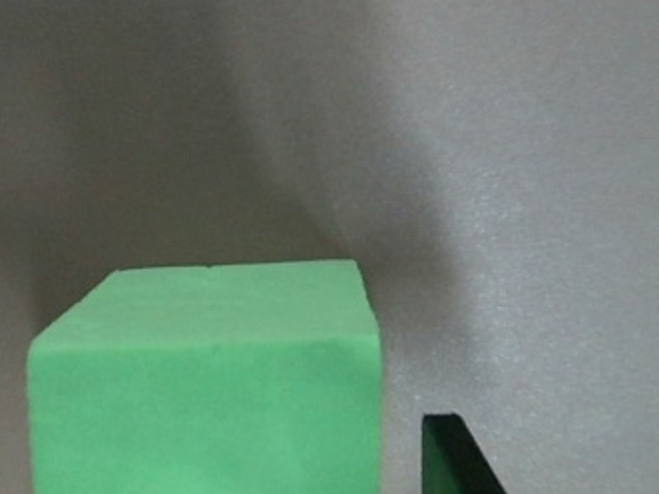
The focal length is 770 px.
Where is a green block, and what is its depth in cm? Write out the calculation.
Location: (206, 397)
Opposite edges: (32, 443), (379, 443)
Apparent size = 379 - 32 = 347 px
True size ~ 5.6 cm
Distance = focal length * true size / apparent size = 770 * 5.6 / 347 = 12.4 cm
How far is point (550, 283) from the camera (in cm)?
18.0
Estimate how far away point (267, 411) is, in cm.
12.2
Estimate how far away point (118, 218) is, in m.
0.18
